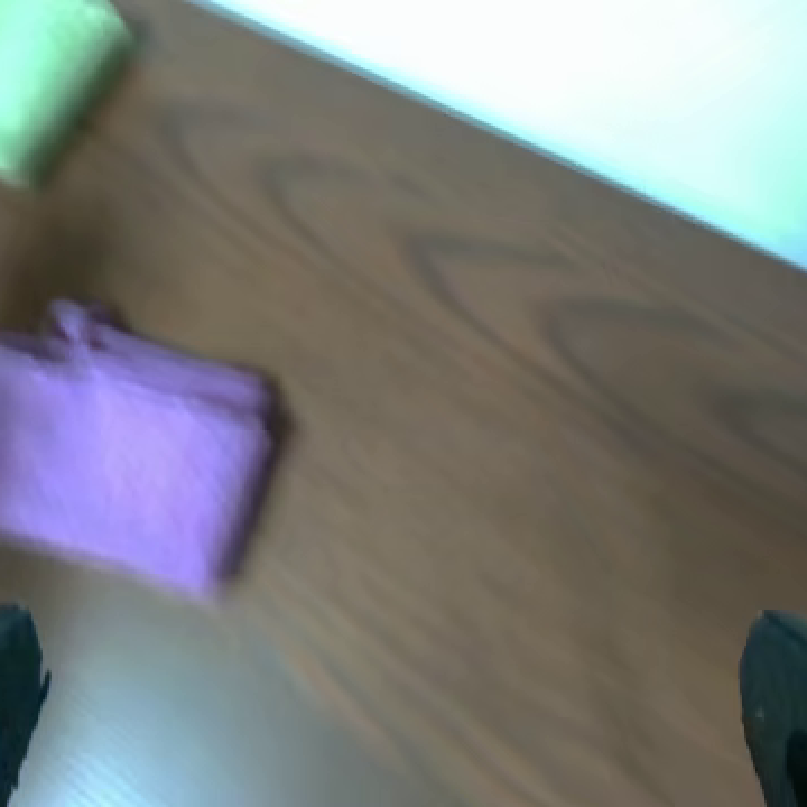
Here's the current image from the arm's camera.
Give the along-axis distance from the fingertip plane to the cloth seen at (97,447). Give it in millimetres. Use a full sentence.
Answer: Projected onto the approach axis, the distance from the fingertips to the cloth seen at (97,447) comes to 251 millimetres.
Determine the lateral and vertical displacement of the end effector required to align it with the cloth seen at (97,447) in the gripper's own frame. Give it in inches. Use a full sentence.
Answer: To center the cloth seen at (97,447) on the tool axis, the gripper moves 5.7 inches left and 4.1 inches down.
